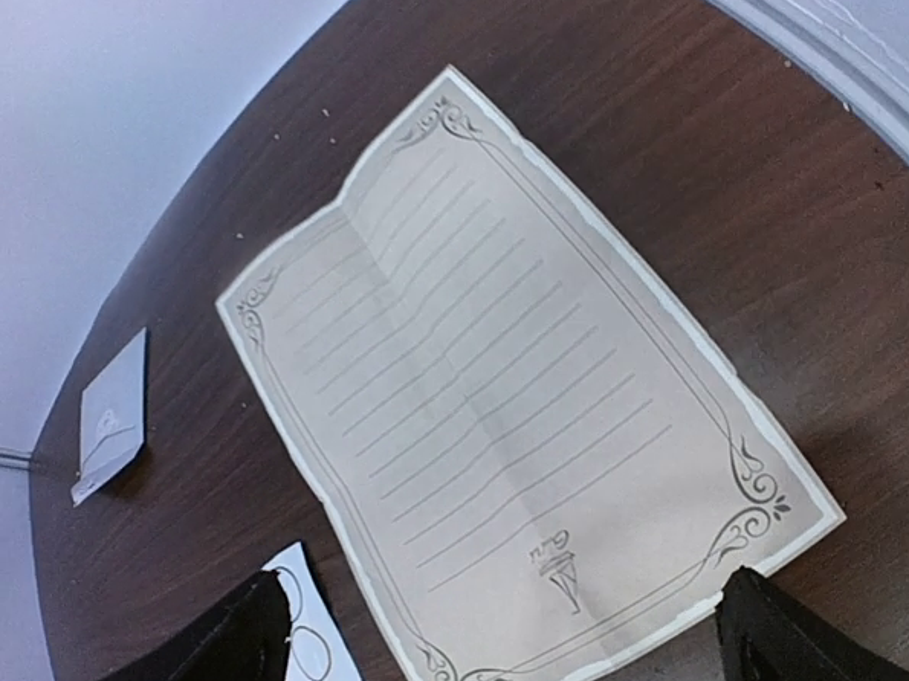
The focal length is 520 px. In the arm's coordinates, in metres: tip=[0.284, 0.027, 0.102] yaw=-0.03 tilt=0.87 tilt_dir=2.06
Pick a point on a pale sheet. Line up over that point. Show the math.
Pale sheet: pixel (538, 458)
Going straight down, the gripper lands at: (637, 554)
Error right in the image: about -0.037 m
Error up in the image: about 0.038 m
Image right, in the arm's axes = (cos(yaw), sin(yaw)) = (cos(-0.03), sin(-0.03)) = (1.000, -0.030)
Image up, in the arm's axes = (-sin(yaw), cos(yaw)) = (0.030, 1.000)
Move = error right * image right + error up * image up = -0.037 * (1.000, -0.030) + 0.038 * (0.030, 1.000) = (-0.036, 0.039) m
Target = tip + move = (0.284, 0.027) + (-0.036, 0.039) = (0.248, 0.066) m
Length of the move = sqrt((-0.036)^2 + 0.039^2) = 0.053 m
Lined up before moving (within 0.02 m)? 0.053 >= 0.02, so no
